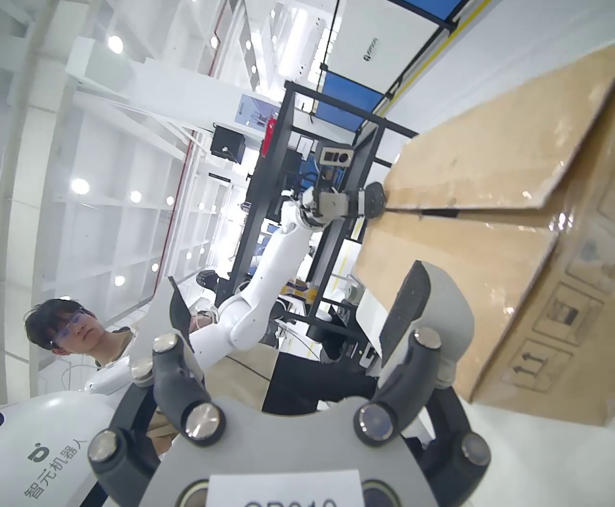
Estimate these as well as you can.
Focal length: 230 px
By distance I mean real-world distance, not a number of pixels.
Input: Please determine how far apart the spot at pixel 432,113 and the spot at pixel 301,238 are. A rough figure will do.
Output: 227 cm
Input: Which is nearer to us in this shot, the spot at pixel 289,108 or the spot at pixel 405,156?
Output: The spot at pixel 405,156
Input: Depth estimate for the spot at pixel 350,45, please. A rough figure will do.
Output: 256 cm
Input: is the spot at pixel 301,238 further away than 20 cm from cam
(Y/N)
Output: Y
